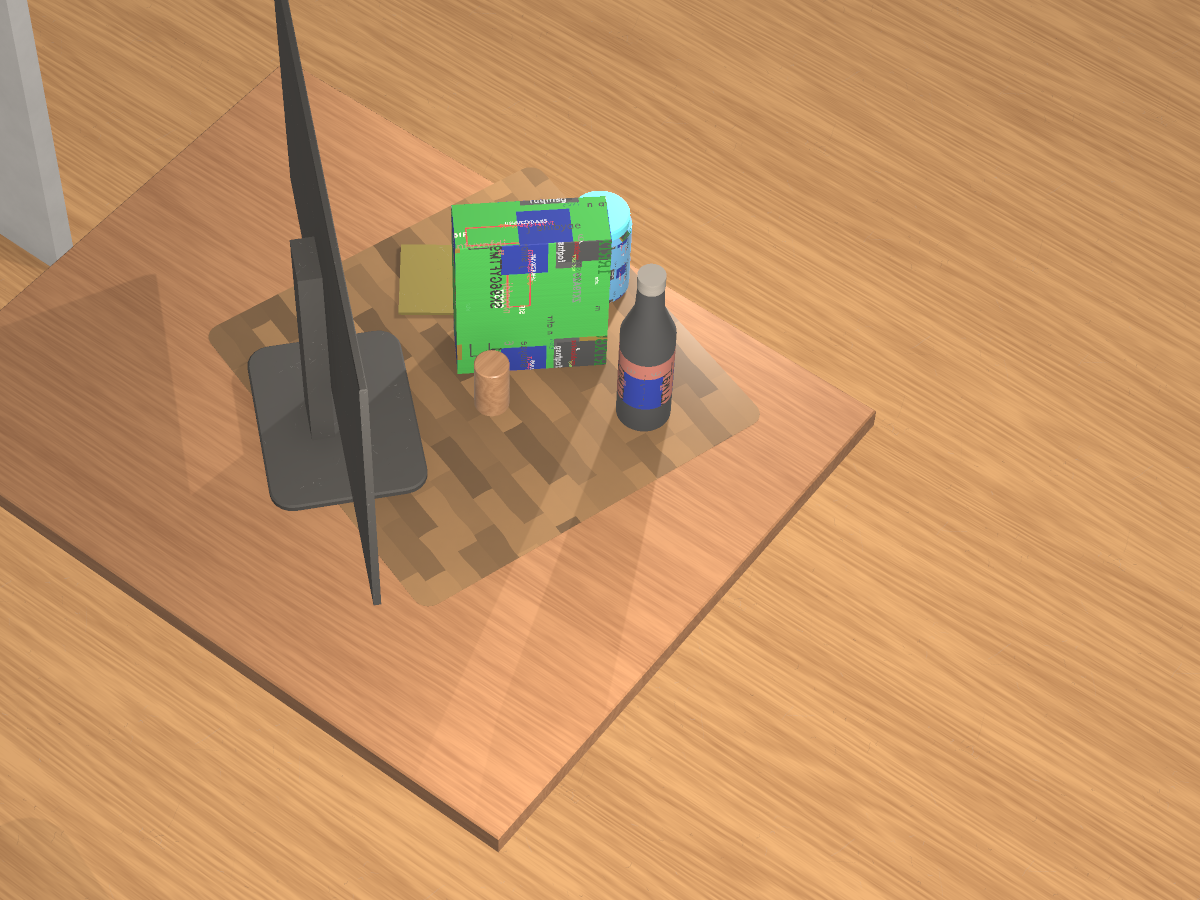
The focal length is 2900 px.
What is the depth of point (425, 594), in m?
3.018
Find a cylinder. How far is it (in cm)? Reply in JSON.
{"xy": [491, 383], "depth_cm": 310.6}
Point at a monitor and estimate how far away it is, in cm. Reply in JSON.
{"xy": [327, 367], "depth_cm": 302.1}
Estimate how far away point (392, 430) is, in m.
3.129
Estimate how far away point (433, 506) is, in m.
3.084
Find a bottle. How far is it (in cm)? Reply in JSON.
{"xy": [646, 355], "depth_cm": 304.0}
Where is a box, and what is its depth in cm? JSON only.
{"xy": [532, 282], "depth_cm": 307.2}
